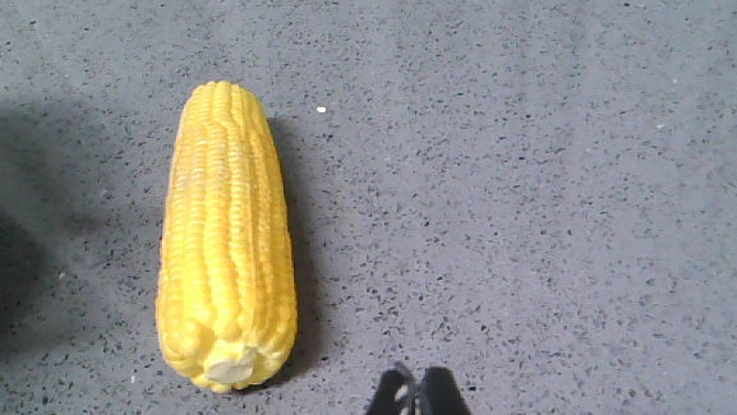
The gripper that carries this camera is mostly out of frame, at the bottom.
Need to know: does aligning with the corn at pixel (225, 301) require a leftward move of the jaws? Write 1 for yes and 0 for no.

1

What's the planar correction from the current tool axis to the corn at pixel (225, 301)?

65 mm left and 24 mm down

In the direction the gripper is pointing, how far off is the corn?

99 mm

